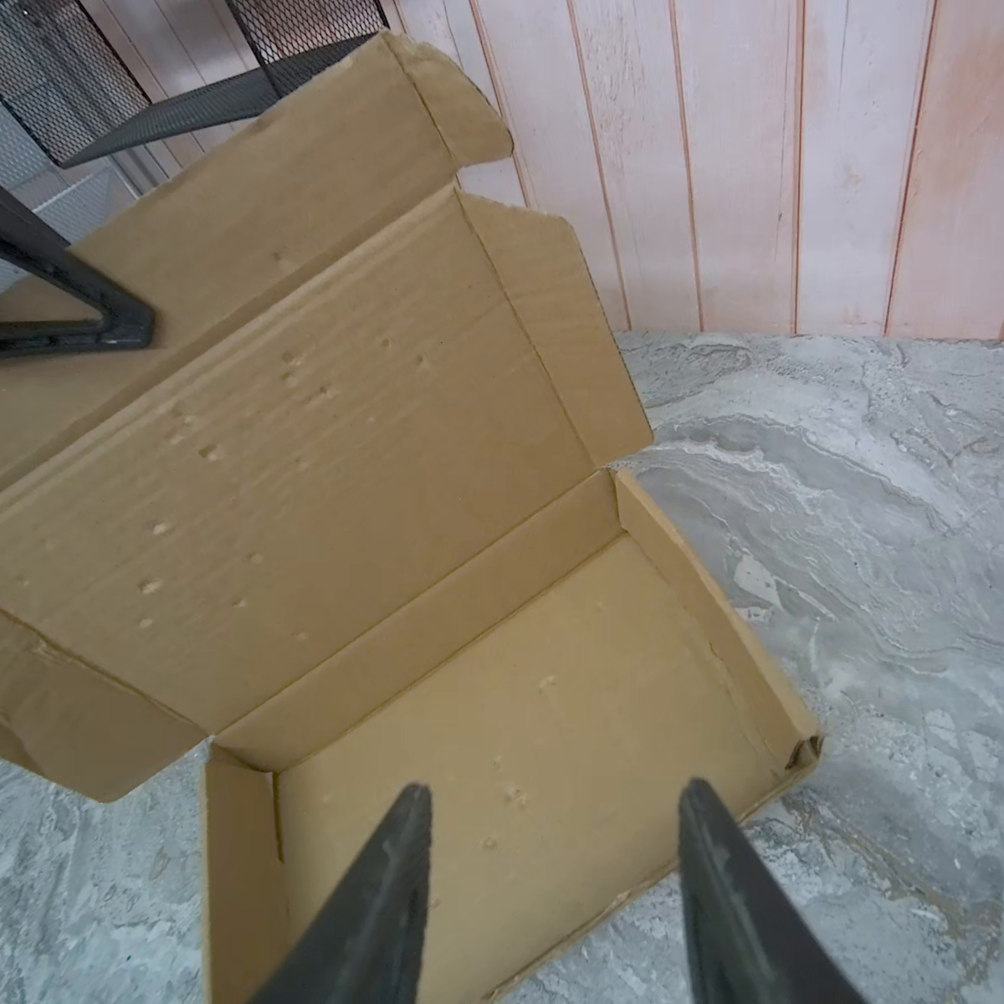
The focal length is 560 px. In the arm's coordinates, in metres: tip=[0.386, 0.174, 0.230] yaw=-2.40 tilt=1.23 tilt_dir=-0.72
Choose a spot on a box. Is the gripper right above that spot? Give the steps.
Box: pixel (293, 535)
Going straight down, the gripper lands at: (696, 952)
Error right in the image ≈ -0.150 m
Error up in the image ≈ 0.144 m
Image right, in the arm's axes = (cos(yaw), sin(yaw)) = (cos(-2.40), sin(-2.40)) = (-0.737, -0.675)
Image up, in the arm's axes = (-sin(yaw), cos(yaw)) = (0.675, -0.737)
Move = error right * image right + error up * image up = -0.150 * (-0.737, -0.675) + 0.144 * (0.675, -0.737) = (0.208, -0.005) m
Target = tip + move = (0.386, 0.174) + (0.208, -0.005) = (0.594, 0.169) m
Length of the move = sqrt(0.208^2 + (-0.005)^2) = 0.208 m
Lined up (within 0.02 m)? 0.208 >= 0.02, so no
